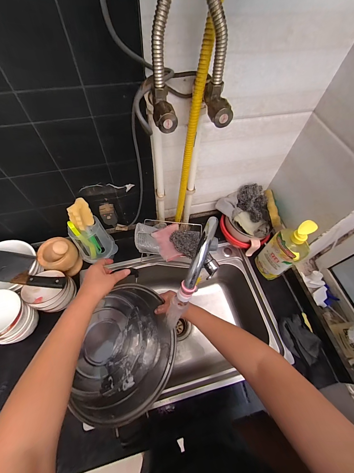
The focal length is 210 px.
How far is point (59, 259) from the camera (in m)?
0.590
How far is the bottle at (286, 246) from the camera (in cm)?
61.9
